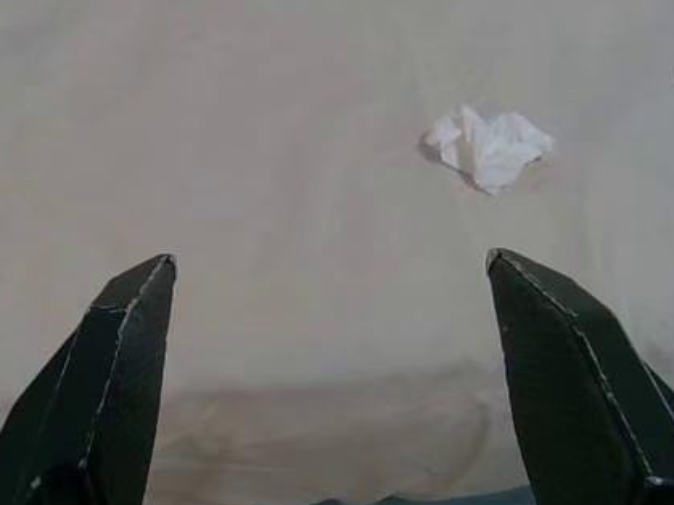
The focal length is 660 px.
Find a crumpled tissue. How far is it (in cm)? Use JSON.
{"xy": [486, 145], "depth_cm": 37.7}
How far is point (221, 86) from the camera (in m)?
0.427
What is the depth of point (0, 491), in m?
0.064
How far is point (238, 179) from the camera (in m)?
0.377
